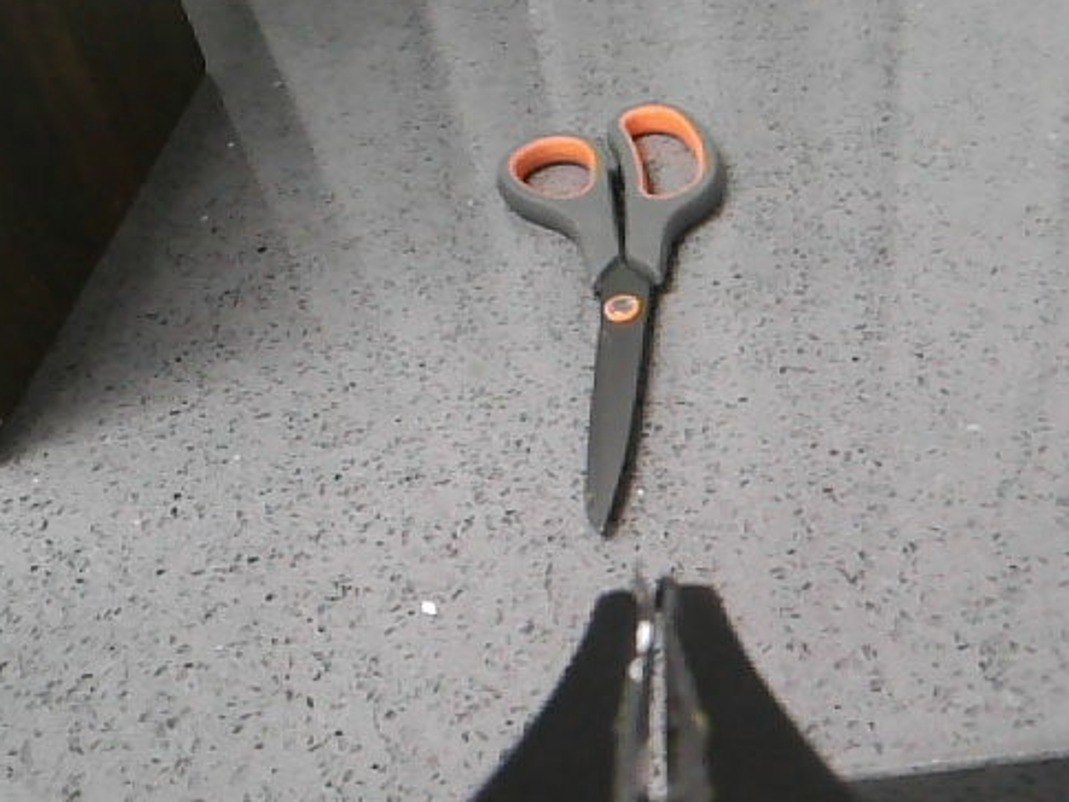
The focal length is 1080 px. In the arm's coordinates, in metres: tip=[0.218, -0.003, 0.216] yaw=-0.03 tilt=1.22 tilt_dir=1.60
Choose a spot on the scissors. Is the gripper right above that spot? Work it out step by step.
Scissors: pixel (628, 228)
Where the gripper would land: below the picture
Gap right in the picture: about -0.022 m
Gap up in the picture: about 0.229 m
Picture right, in the arm's axes = (cos(yaw), sin(yaw)) = (cos(-0.03), sin(-0.03)) = (1.000, -0.030)
Picture up, in the arm's axes = (-sin(yaw), cos(yaw)) = (0.030, 1.000)
Move = gap right * picture right + gap up * picture up = -0.022 * (1.000, -0.030) + 0.229 * (0.030, 1.000) = (-0.015, 0.230) m
New position = tip + move = (0.218, -0.003) + (-0.015, 0.230) = (0.203, 0.227) m
Distance to move = sqrt((-0.015)^2 + 0.230^2) = 0.230 m
Lined up (within 0.02 m)? 0.230 >= 0.02, so no
